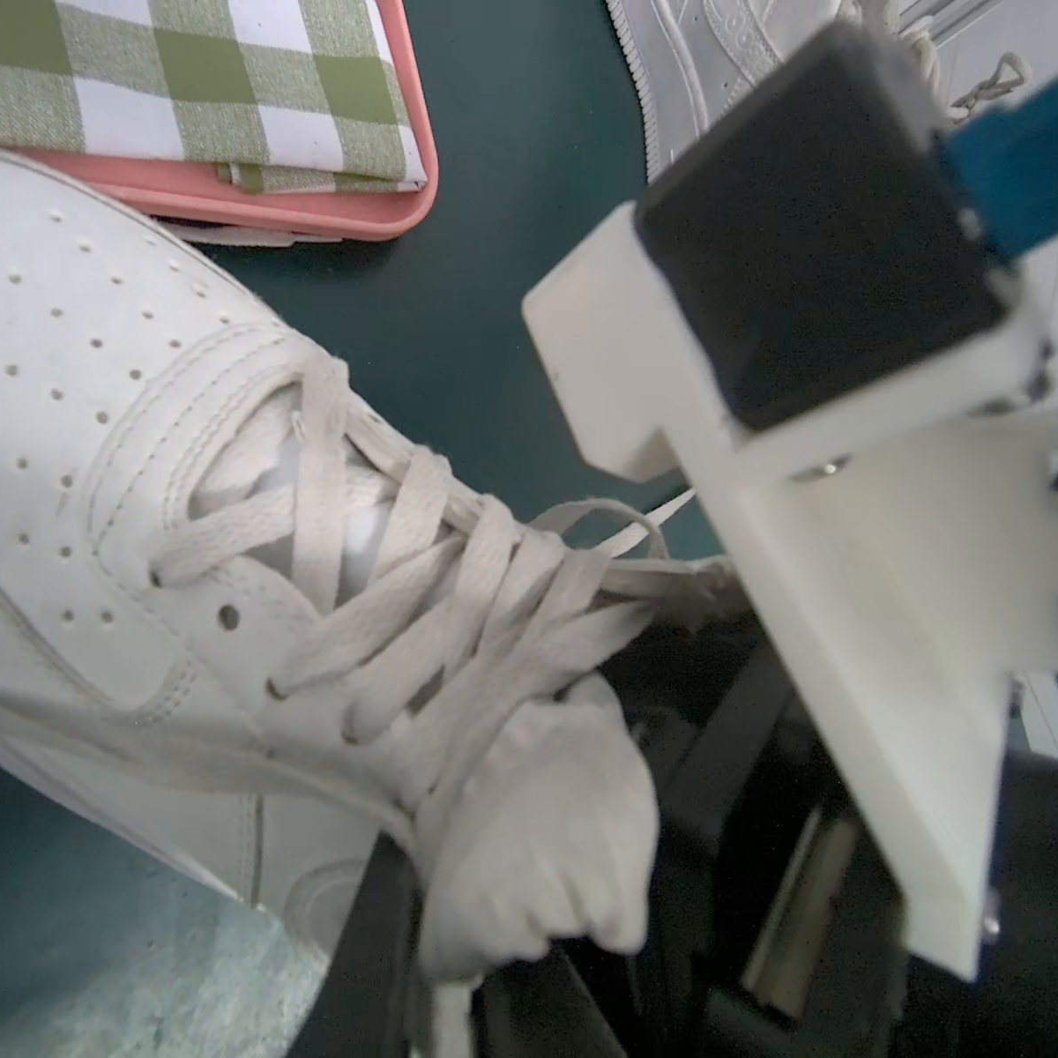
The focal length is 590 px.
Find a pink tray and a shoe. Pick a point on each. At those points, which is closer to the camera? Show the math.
Pink tray: pixel (167, 189), depth ~ 15.9 cm
Shoe: pixel (145, 556), depth ~ 9.8 cm
Depths: 9.8 < 15.9
Answer: shoe
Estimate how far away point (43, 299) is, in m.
0.10
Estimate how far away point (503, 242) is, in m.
0.24
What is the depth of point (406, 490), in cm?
10.2
